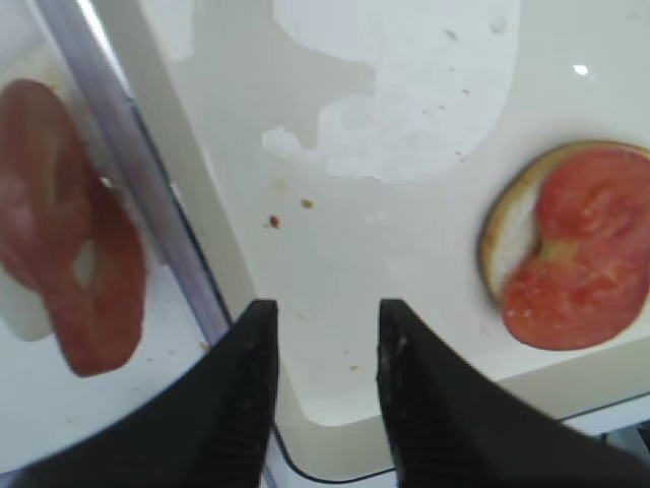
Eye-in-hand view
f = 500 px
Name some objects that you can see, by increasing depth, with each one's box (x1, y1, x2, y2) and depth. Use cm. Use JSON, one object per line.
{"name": "white plastic tray", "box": [95, 0, 650, 480], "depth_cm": 19.2}
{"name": "bread with tomato slices", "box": [479, 141, 650, 351], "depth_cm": 20.1}
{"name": "white plastic tray", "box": [0, 0, 205, 485], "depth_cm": 22.8}

